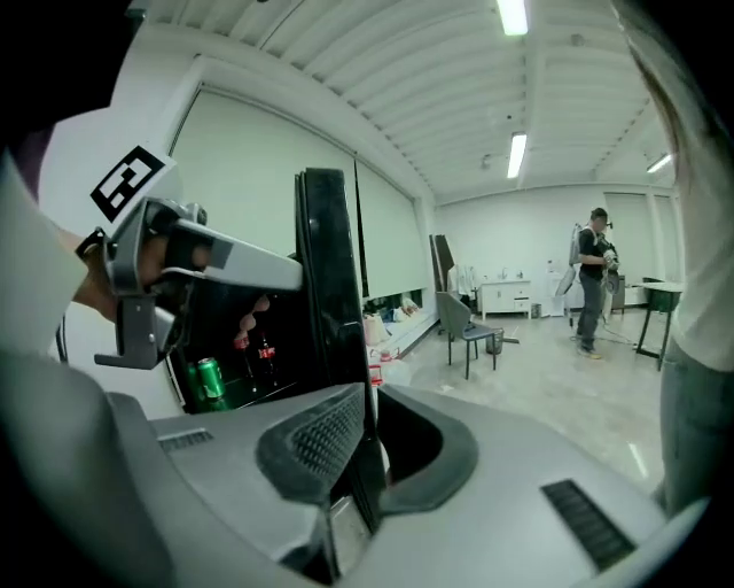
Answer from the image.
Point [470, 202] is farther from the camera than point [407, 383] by 2.33 m.
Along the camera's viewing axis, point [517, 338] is 2.04 m out.
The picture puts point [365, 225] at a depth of 1.92 m.
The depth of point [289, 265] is 0.13 m.
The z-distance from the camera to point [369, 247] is 1.97 m.
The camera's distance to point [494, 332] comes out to 1.41 m.
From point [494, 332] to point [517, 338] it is 1.18 m.
